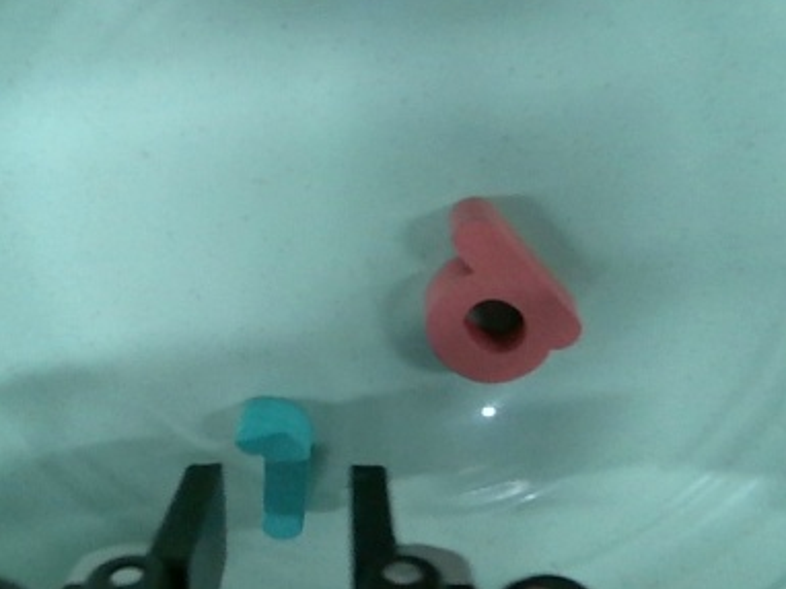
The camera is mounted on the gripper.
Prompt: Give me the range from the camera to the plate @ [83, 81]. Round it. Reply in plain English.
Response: Depth: 13 cm.

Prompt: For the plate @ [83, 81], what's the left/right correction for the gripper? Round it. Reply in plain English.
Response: 3 cm to the left or so.

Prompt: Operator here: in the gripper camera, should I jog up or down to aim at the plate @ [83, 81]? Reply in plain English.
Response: That's a move up.

